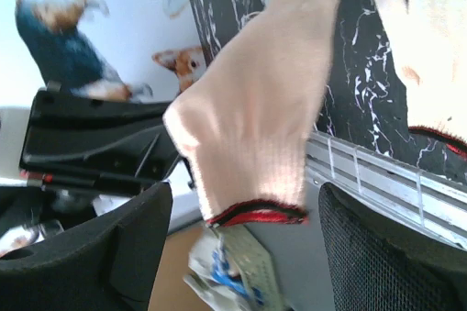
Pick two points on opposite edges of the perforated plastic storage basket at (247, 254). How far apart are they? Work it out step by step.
Physical size ≈ 7.7 cm
Edge pixels: (241, 276), (271, 261)
Size in pixels = √((271 − 241)² + (276 − 261)²) = 34 px
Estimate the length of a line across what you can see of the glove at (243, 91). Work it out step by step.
Physical size ≈ 7.8 cm
Edge pixels: (195, 83), (320, 105)
Size in pixels = √((320 − 195)² + (105 − 83)²) = 127 px
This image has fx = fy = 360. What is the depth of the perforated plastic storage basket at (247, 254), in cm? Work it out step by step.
Distance = focal length × physical size ÷ size in pixels = 360 × 7.7 ÷ 34 = 81.5 cm
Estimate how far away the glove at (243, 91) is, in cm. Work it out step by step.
Distance = focal length × physical size ÷ size in pixels = 360 × 7.8 ÷ 127 = 22.1 cm
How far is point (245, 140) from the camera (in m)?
0.216
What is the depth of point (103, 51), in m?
0.754
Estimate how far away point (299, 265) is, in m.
0.719
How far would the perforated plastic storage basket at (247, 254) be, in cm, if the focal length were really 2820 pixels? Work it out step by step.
Distance = focal length × physical size ÷ size in pixels = 2820 × 7.7 ÷ 34 = 638.6 cm
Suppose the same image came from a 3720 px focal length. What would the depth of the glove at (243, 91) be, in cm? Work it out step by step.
Distance = focal length × physical size ÷ size in pixels = 3720 × 7.8 ÷ 127 = 228.5 cm
